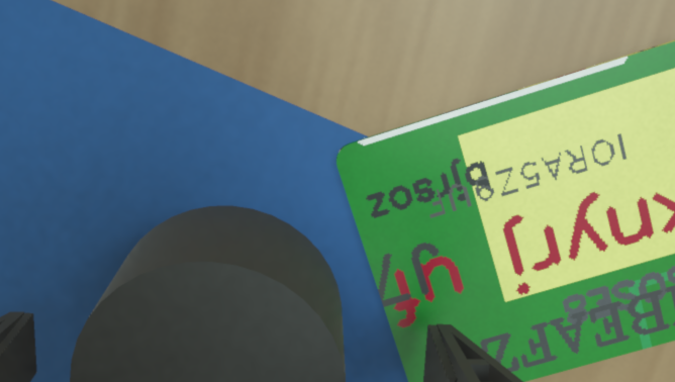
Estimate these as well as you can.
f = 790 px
From the lens, the cap near x=214, y=329 is about 11.8 cm away.
Looking through the camera, the card near x=560, y=212 is about 14.1 cm away.
Relative to the camera, the surface at x=664, y=93 sits at a depth of 13.5 cm.
The distance from the camera to the surface at x=30, y=292 is 14.5 cm.
